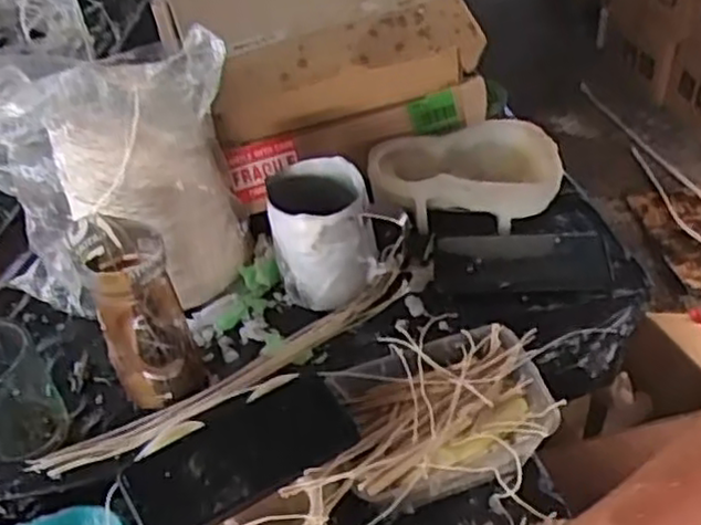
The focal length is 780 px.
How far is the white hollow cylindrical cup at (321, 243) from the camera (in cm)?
68.8
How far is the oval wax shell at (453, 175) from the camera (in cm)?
76.8
